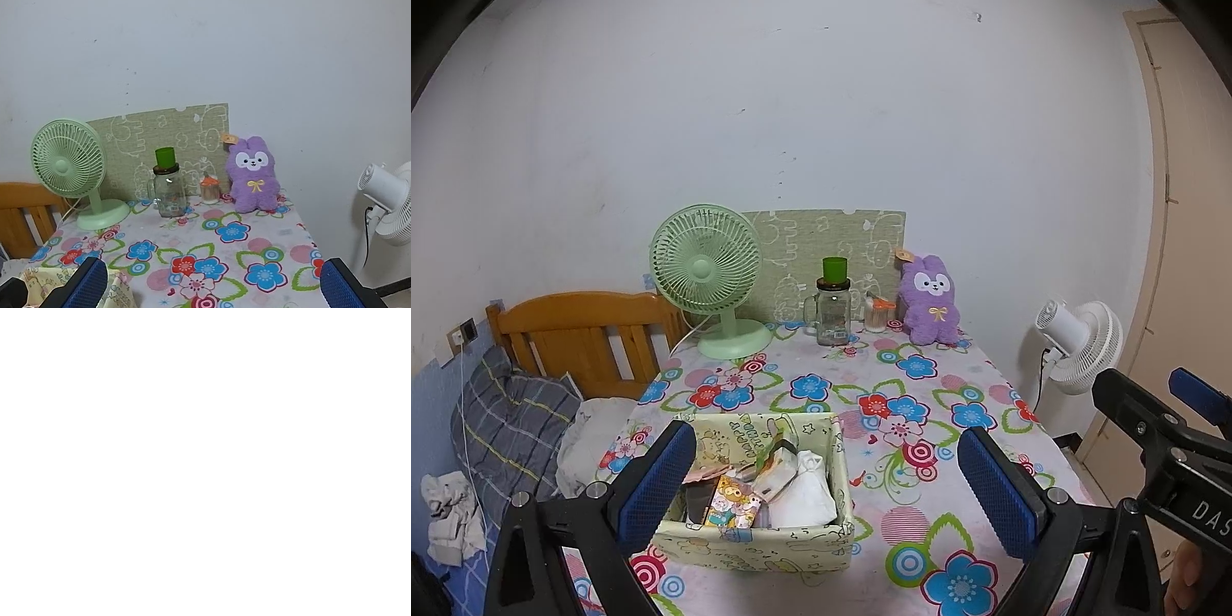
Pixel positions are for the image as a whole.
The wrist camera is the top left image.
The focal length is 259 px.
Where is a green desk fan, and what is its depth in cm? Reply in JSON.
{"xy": [70, 171], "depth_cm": 56.9}
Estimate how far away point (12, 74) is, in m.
0.66
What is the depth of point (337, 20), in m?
0.62
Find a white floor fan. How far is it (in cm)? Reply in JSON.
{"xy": [404, 201], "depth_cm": 62.6}
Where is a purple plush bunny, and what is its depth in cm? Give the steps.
Position in the image: (254, 174)
Endpoints: (228, 176), (274, 168)
Size in pixels = sqrt((274 - 228)^2 + (176 - 168)^2) = 47 px
Physical size: about 13.3 cm
Distance = focal length * physical size / size in pixels = 259 * 13.3 / 47 = 73.3 cm
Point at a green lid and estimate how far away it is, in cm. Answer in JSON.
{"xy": [164, 158], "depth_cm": 66.5}
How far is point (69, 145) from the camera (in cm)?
54.7
